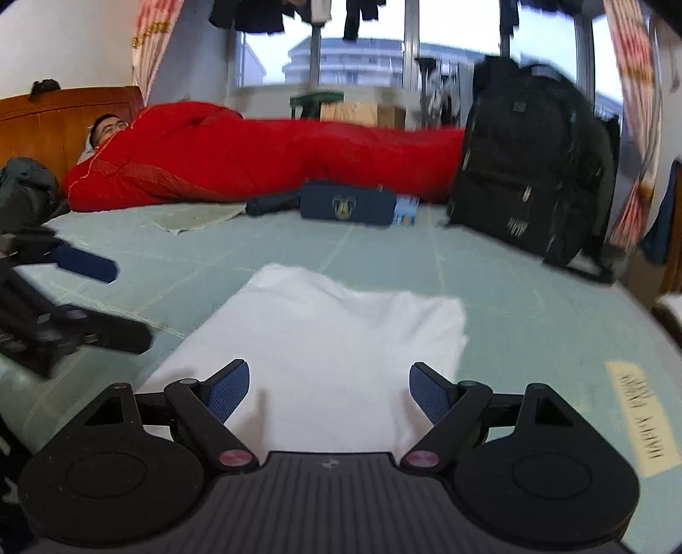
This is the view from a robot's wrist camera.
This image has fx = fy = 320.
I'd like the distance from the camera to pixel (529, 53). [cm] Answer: roughly 162.6 cm
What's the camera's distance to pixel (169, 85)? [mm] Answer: roughly 1600 mm
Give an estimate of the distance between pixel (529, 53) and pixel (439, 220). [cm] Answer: roughly 240.0 cm
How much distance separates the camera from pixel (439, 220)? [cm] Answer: roughly 69.6 cm
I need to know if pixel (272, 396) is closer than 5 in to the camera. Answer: no
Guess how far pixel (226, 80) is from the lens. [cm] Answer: roughly 225.8 cm
